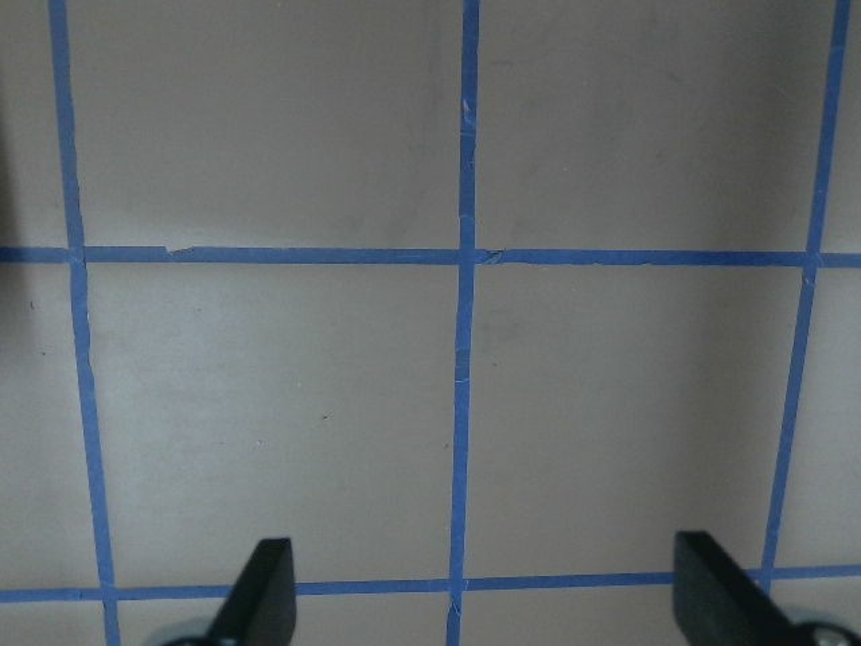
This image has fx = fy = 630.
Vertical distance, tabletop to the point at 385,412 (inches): 0
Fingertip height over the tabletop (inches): 10
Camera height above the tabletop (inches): 16
